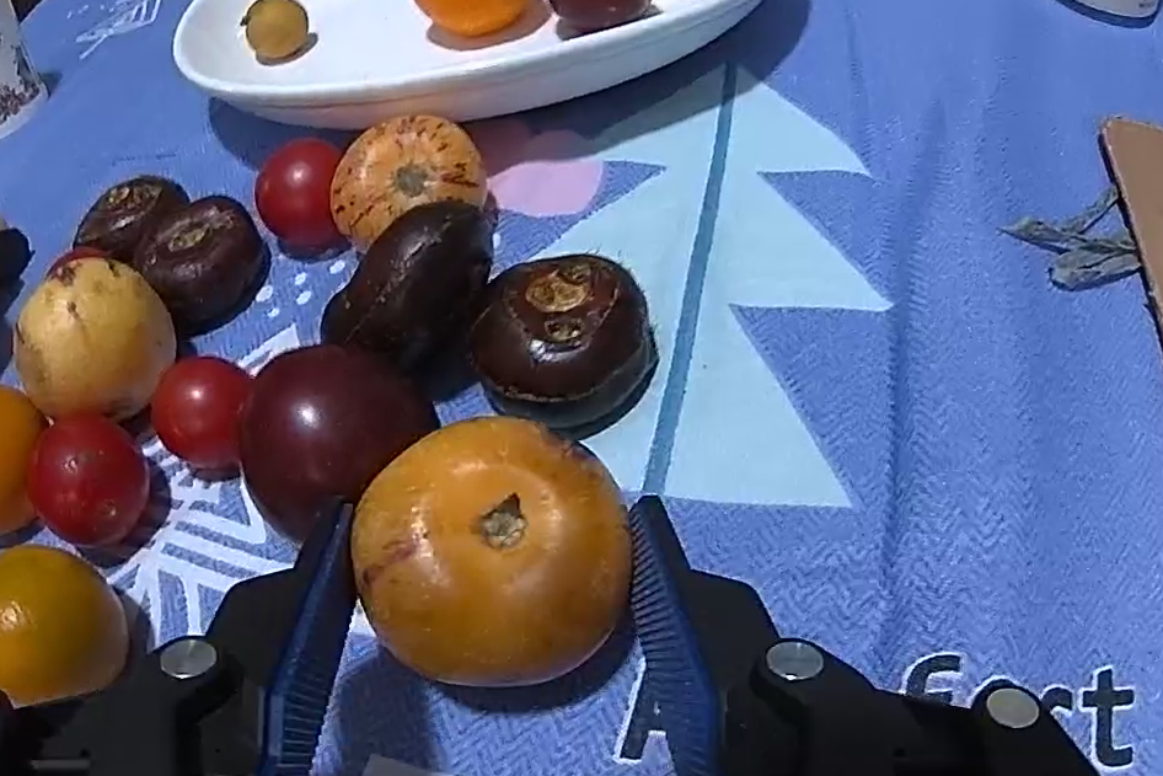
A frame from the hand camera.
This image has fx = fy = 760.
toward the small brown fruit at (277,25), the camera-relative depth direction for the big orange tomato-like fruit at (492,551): farther
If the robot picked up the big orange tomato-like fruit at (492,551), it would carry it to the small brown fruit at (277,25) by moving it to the left in the frame.
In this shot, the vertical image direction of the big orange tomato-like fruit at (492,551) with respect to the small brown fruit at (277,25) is down.
